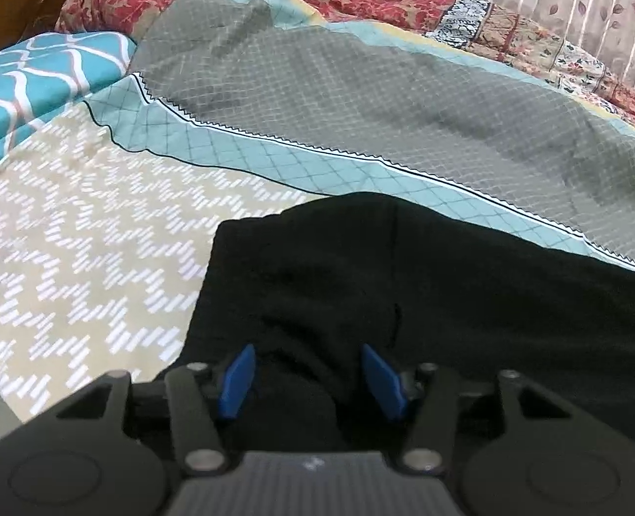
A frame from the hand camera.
Query: Camera-to-spot at (133, 133) range (cm)? No need to be exact.
Result: 41 cm
Query: How far is the spot at (152, 353) to the spot at (182, 310) (cm)? No need to be exact.
Result: 4 cm
Query: How distant is the spot at (152, 92) from the spot at (422, 123) (cm)? No need to be exact.
Result: 37 cm
Query: Along the viewing direction, how far away is the spot at (9, 172) (cm)? No need to be exact.
Result: 30 cm
Query: Distance from camera: which is greater, the spot at (263, 15) or the spot at (182, 310)?
Result: The spot at (263, 15)
Query: the depth at the spot at (152, 353) (cm)? No need to be exact.
Result: 18 cm
